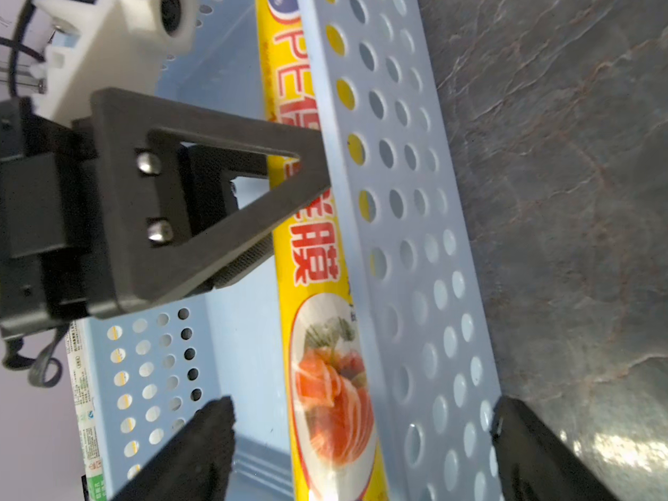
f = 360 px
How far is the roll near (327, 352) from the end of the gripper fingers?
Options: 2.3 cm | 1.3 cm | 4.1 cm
2.3 cm
